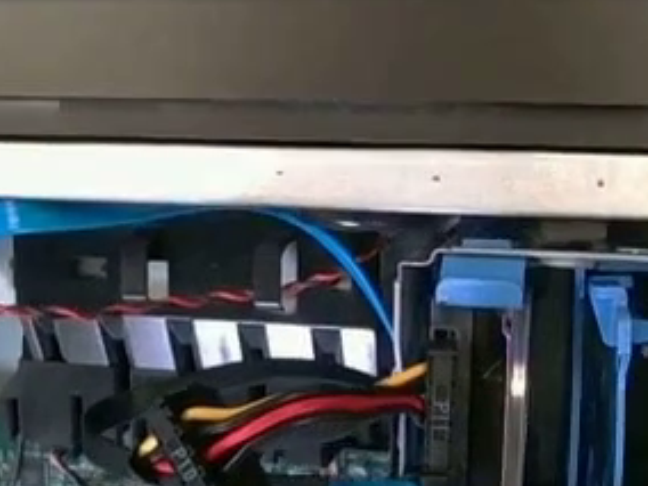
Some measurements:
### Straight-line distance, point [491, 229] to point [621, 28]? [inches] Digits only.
2

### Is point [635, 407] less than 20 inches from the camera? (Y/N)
Y

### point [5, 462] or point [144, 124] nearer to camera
point [144, 124]

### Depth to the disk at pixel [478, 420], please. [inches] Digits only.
7

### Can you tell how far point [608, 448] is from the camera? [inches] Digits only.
8

